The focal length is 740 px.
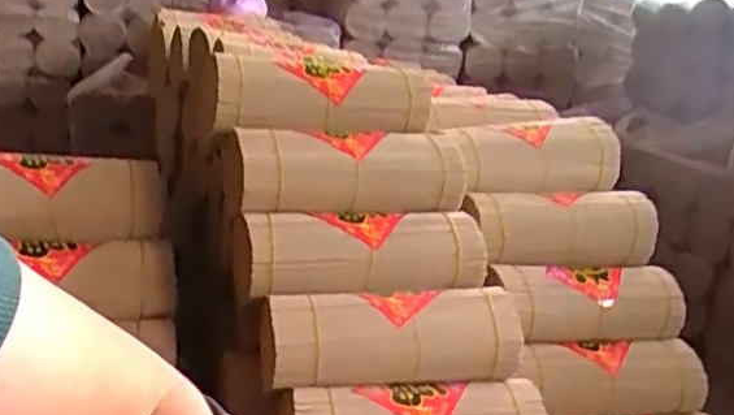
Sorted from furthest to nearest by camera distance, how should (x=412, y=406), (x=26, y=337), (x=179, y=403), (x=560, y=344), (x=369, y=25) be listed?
(x=369, y=25) → (x=560, y=344) → (x=412, y=406) → (x=179, y=403) → (x=26, y=337)

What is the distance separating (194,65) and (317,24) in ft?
2.74

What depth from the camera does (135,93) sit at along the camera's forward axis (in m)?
2.25

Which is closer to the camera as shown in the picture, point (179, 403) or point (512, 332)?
point (179, 403)

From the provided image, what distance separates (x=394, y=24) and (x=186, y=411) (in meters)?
2.00

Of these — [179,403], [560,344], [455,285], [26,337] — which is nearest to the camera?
[26,337]

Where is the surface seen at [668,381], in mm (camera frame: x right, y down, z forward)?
(478, 276, 1173)

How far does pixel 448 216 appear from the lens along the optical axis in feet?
3.29

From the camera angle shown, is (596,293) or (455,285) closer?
(455,285)

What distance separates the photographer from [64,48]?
7.572 feet

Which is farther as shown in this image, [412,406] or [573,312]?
[573,312]

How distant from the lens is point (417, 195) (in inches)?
40.24

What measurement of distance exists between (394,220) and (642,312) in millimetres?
469

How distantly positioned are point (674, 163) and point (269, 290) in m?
1.31

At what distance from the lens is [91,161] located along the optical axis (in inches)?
41.30

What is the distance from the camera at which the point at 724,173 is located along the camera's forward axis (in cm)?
179.4

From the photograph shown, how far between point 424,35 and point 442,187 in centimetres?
121.1

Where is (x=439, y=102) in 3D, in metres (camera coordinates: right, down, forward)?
(0.135, -0.195, 1.369)

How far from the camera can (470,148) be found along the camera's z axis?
1181mm

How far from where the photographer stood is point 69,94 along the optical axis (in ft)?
7.52

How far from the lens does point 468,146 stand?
118.6 centimetres

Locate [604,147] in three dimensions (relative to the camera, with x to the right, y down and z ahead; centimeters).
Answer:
(40.4, -10.1, 125.3)

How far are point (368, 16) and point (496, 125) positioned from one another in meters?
1.09
